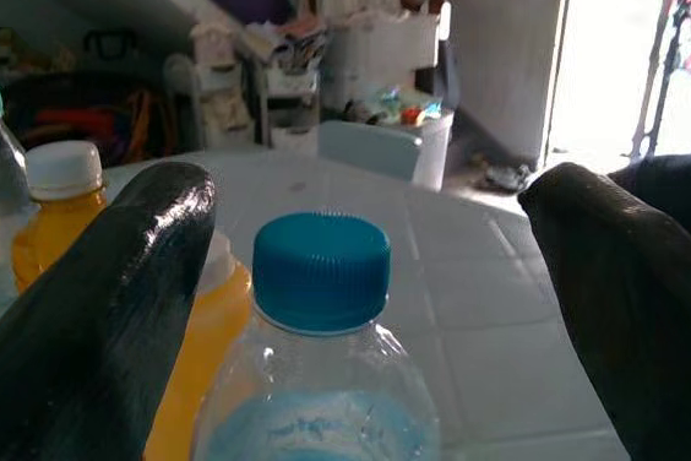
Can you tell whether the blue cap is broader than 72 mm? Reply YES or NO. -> NO.
